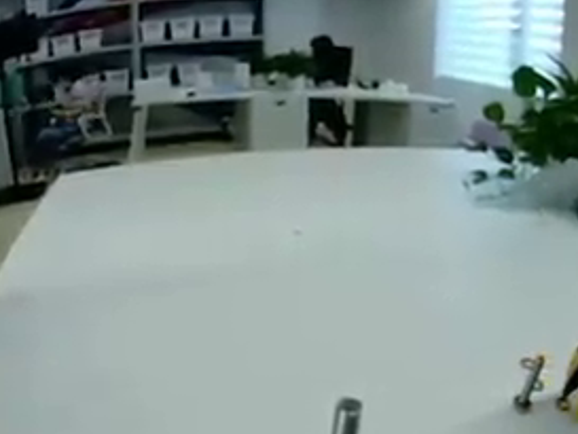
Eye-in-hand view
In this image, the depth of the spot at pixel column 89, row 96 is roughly 4.3 m.
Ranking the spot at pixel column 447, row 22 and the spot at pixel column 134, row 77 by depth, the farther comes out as the spot at pixel column 134, row 77.
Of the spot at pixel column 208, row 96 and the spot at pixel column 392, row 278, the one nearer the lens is the spot at pixel column 392, row 278.
